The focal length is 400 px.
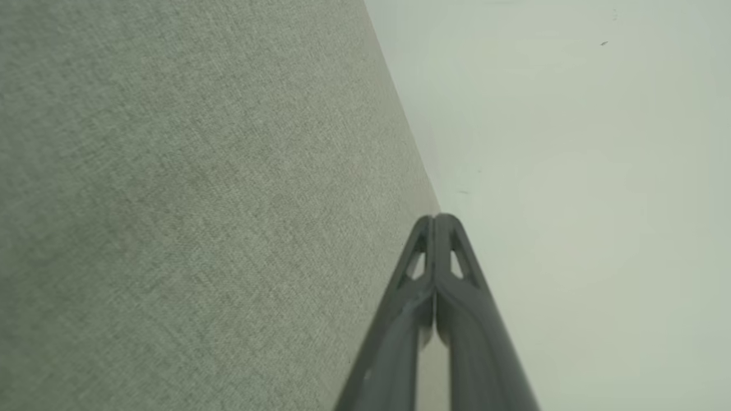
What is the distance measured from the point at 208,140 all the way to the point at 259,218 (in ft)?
0.151

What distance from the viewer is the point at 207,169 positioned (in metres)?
0.199

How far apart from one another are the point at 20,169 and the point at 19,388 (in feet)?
0.211

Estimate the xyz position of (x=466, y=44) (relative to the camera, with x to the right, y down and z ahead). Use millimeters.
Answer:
(123, -196, 475)

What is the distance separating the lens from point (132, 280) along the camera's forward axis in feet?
0.517

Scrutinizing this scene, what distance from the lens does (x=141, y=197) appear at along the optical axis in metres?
0.168

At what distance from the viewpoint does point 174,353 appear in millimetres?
165

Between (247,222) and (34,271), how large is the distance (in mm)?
92

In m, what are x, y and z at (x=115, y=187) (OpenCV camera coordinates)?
(-0.090, -0.007, 0.159)

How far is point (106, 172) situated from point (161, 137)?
0.099 feet

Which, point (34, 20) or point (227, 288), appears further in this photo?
point (227, 288)

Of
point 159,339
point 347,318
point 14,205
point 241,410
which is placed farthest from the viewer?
point 347,318

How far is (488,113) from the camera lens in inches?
19.62

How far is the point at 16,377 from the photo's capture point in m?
0.122

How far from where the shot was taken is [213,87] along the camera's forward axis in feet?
0.696

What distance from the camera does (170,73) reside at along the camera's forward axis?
0.193 m

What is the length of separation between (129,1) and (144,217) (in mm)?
92

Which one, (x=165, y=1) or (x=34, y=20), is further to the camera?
(x=165, y=1)

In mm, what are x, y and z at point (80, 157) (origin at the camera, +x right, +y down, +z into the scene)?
(-97, -16, 151)

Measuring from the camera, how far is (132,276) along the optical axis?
15.8 cm

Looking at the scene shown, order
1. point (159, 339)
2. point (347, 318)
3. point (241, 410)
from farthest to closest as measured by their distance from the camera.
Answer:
point (347, 318), point (241, 410), point (159, 339)

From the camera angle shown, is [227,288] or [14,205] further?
[227,288]

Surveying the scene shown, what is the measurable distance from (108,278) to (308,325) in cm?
11.1
